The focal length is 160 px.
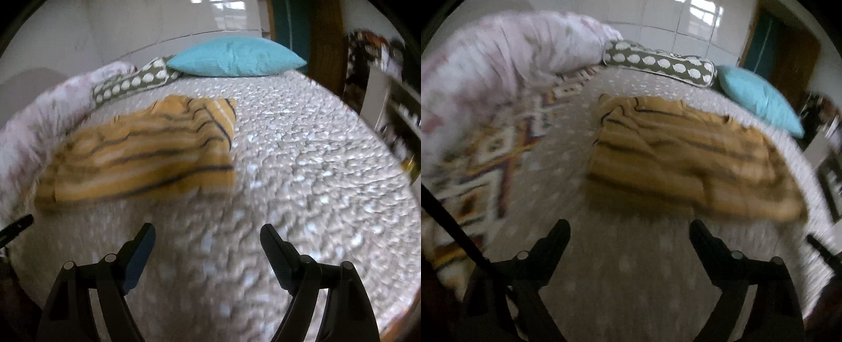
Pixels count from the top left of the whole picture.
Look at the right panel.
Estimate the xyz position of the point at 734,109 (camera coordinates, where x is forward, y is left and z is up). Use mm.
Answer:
(437, -359, 231)

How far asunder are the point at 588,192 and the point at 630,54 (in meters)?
0.524

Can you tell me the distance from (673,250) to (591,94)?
35.5cm

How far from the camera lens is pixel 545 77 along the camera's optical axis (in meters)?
0.329

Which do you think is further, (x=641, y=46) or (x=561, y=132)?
(x=641, y=46)

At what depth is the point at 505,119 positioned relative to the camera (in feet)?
0.844

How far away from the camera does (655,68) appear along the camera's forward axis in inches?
18.17

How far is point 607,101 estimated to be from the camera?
248mm

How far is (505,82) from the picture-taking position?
9.60 inches

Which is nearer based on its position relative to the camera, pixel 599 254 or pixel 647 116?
pixel 599 254

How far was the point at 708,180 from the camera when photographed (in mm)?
161

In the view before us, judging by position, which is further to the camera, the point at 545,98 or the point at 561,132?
the point at 545,98

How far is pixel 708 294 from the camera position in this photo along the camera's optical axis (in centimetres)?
12.0

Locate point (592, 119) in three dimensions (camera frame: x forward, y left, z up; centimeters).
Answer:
(27.1, 6.6, 10.2)

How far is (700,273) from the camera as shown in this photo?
13.6 cm

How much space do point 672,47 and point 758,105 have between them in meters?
1.734

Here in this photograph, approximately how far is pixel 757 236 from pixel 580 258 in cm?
23.2
